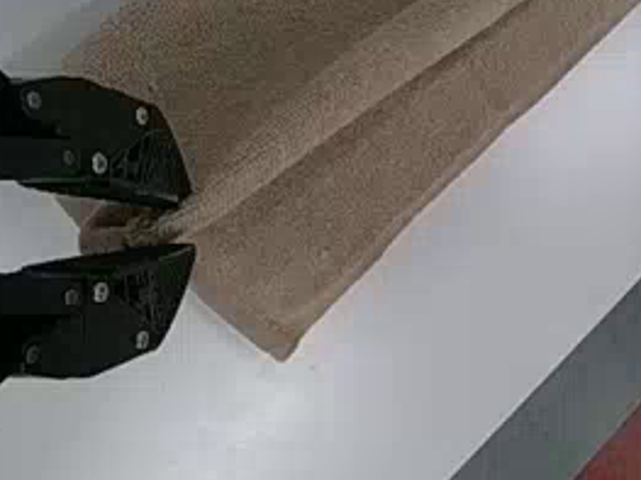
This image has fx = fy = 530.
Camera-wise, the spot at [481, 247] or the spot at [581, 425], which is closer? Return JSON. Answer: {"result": "spot at [481, 247]"}
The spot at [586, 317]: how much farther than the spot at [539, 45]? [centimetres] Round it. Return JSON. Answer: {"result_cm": 9}
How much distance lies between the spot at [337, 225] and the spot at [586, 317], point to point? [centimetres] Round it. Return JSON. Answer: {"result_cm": 23}
